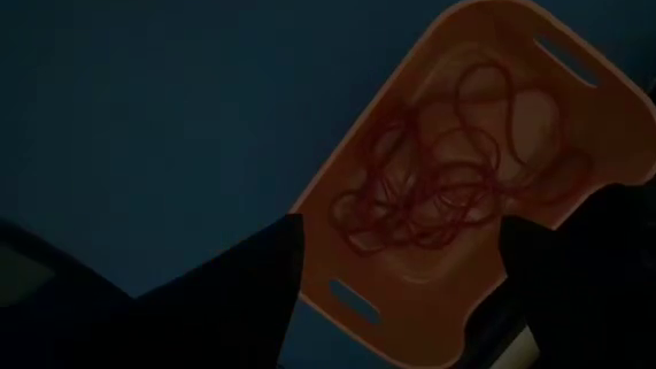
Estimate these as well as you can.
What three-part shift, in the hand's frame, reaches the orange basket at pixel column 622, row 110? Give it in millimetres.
Right: 88 mm, up: 24 mm and forward: 49 mm.
